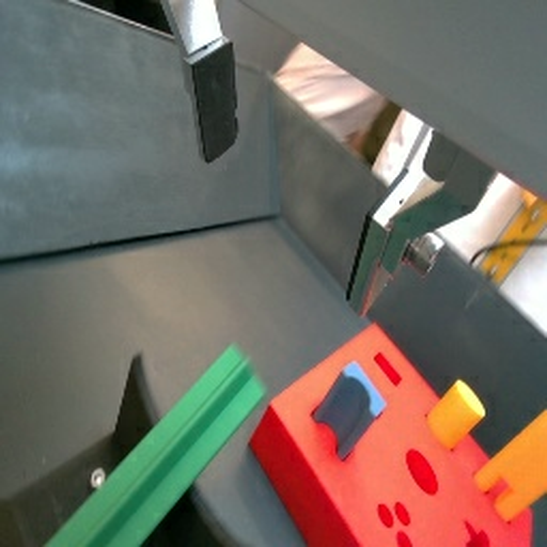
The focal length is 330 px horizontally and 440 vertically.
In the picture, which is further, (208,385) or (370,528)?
(370,528)

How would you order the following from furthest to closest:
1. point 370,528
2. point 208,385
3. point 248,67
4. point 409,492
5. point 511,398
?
point 248,67
point 511,398
point 409,492
point 370,528
point 208,385

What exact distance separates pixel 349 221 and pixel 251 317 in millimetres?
245

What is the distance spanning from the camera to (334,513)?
261 mm

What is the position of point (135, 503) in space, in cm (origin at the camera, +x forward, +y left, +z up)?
(18.4, 7.3, -9.6)

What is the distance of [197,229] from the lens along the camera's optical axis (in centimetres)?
49.3

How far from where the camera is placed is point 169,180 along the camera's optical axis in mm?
453

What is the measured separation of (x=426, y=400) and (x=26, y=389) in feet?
1.351

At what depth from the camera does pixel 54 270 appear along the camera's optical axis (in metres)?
0.334

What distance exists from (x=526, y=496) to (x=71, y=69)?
58.0cm

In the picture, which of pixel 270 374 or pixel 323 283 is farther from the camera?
pixel 323 283

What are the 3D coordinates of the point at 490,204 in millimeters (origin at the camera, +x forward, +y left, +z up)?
(536, -362, 85)

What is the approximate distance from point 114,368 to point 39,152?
0.185 metres

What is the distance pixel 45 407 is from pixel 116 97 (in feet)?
0.925

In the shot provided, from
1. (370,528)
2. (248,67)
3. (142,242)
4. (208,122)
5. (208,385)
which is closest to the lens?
(208,122)

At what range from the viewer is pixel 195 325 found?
37.7 cm

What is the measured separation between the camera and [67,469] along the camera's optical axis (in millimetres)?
231

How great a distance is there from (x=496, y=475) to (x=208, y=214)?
1.400 ft

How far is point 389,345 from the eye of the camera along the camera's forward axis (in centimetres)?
44.5

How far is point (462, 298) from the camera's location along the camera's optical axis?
0.494 metres

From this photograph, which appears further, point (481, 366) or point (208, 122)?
point (481, 366)

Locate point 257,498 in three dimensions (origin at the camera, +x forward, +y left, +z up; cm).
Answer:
(28.9, 0.9, -14.7)

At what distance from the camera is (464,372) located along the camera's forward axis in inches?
19.31
